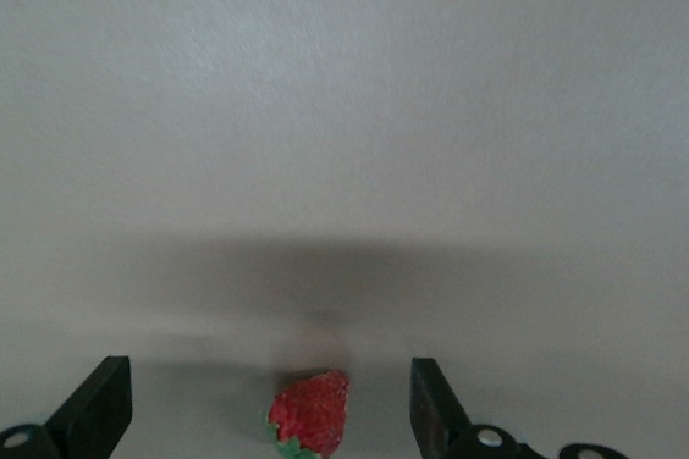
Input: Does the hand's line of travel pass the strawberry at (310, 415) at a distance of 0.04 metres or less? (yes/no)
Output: yes
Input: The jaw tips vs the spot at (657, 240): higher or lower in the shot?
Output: lower
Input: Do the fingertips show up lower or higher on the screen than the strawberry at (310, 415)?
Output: higher
